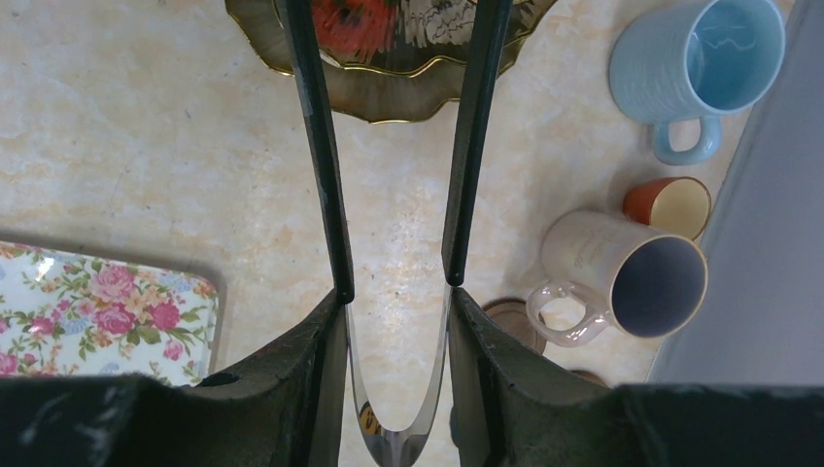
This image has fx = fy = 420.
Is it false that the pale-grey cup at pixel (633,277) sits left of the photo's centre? yes
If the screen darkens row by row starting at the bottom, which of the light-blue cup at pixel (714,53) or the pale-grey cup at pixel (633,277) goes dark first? the pale-grey cup
